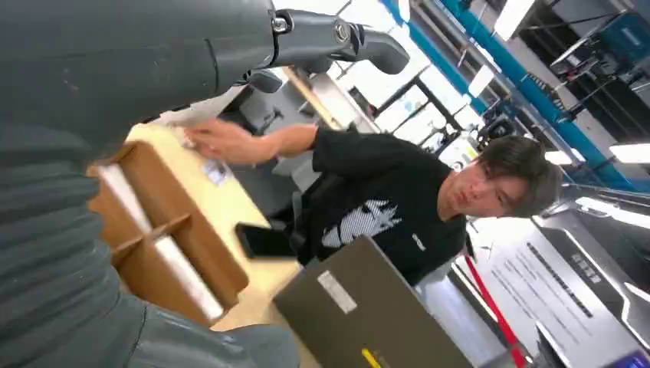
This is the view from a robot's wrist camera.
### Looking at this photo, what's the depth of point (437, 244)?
0.794 m

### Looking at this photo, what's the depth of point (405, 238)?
0.801 m

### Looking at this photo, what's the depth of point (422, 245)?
0.795 m

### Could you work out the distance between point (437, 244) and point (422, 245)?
0.035 m

